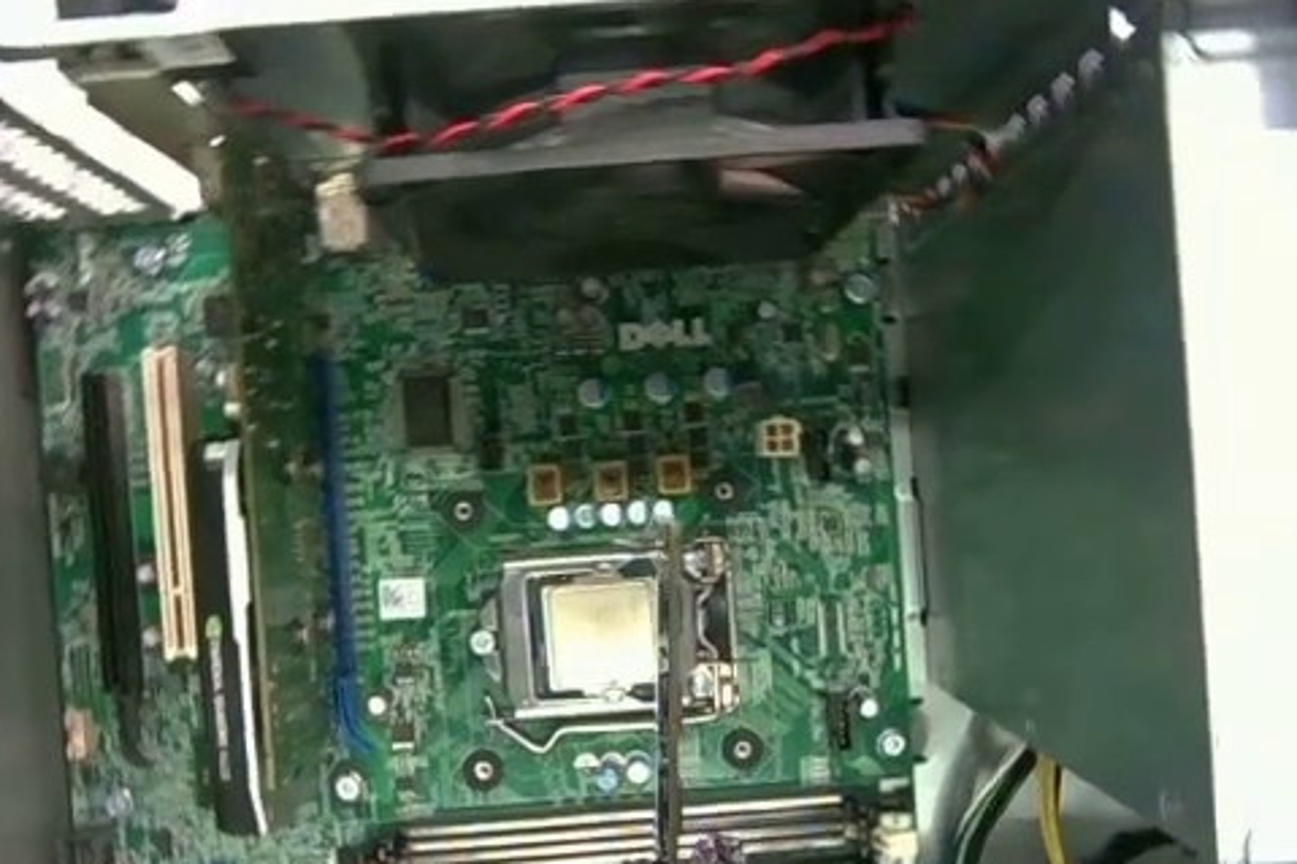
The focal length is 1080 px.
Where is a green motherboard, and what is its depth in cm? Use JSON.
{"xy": [388, 526], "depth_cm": 31.0}
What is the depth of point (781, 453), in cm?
30.7
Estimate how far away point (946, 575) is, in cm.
30.0
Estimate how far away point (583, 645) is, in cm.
30.5
